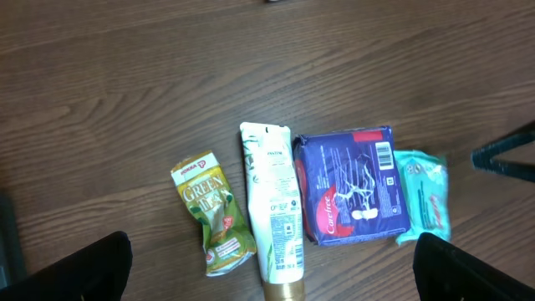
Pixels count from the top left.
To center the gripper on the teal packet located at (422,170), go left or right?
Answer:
right
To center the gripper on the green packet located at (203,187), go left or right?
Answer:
left
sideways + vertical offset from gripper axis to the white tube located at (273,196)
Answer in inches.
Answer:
right by 0.3, down by 4.6
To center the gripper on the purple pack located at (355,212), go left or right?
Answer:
right
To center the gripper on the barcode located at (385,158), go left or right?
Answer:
right
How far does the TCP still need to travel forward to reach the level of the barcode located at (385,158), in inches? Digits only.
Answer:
8.4
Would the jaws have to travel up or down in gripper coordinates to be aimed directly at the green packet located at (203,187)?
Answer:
down
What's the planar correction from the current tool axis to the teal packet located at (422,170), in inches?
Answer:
right by 7.8, down by 4.0
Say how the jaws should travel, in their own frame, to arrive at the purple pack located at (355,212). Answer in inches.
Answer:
right by 3.9, down by 4.9, forward by 6.9
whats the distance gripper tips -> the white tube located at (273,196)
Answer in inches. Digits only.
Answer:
8.8
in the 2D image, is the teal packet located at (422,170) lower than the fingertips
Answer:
no
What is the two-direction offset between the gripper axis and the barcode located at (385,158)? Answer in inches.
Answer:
right by 5.5, down by 3.0
